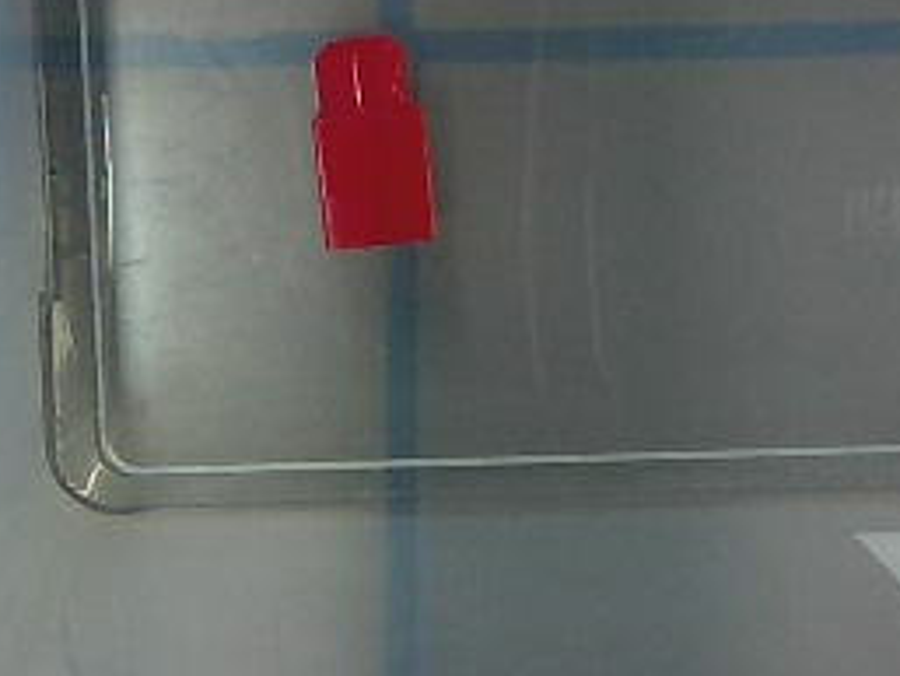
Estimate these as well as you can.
Measured from the camera, the red block @ (376, 159) is 44.1 centimetres away.
The true width of the red block @ (376, 159) is 2.9 centimetres.
The length of the red block @ (376, 159) is about 5.8 centimetres.
